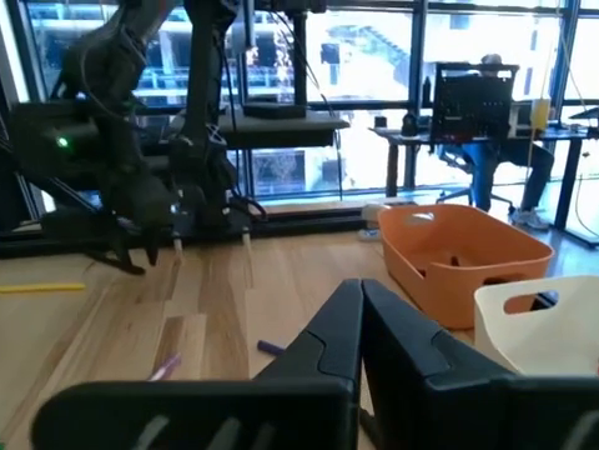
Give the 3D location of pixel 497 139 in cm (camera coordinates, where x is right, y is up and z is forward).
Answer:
(117.6, 50.8, 232.2)

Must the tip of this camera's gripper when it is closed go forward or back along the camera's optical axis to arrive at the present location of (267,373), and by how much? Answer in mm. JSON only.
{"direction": "back", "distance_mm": 48}

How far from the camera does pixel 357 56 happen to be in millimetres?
3512

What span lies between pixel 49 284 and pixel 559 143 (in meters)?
3.540

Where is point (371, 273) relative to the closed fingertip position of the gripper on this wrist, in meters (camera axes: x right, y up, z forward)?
(0.081, -0.047, 0.440)

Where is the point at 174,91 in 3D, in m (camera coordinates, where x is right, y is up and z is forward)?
(-0.923, 0.986, 3.058)

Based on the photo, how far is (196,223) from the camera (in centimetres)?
67.5

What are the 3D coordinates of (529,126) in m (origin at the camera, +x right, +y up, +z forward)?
(1.428, 0.608, 2.406)

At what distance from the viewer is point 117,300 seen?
498mm

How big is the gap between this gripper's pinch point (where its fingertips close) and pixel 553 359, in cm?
33.9

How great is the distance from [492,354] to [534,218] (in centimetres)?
326.5

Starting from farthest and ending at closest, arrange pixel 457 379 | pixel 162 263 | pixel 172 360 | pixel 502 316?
pixel 162 263 → pixel 172 360 → pixel 502 316 → pixel 457 379

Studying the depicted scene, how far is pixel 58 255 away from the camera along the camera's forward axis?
2.060 feet

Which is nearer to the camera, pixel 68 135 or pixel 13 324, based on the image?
pixel 68 135

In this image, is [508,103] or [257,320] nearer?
[257,320]

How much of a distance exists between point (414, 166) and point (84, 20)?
2917 millimetres

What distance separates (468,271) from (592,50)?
4583 millimetres

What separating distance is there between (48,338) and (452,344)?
0.471 metres

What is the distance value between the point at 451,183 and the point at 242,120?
3.104m

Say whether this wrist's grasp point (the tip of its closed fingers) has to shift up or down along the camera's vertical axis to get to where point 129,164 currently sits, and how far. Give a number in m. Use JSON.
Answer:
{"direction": "up", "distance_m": 0.088}

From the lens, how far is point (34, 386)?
36.1cm

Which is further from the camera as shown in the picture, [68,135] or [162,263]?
[162,263]

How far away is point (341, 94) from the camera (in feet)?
11.815

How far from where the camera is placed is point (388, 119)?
3.117m

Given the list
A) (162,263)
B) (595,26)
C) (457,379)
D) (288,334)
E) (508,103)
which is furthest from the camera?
(595,26)

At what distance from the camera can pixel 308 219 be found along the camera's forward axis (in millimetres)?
725

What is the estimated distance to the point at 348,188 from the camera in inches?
145.77
